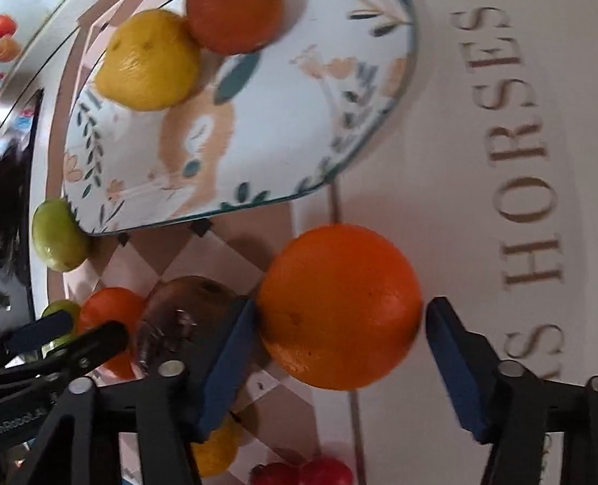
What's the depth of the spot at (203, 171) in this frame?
~18.2 centimetres.
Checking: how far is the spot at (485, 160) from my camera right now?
~12.8 centimetres.
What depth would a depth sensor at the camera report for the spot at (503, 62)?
~12.0 centimetres.
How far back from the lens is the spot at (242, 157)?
~17.1 centimetres.
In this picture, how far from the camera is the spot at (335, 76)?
~14.8 centimetres.
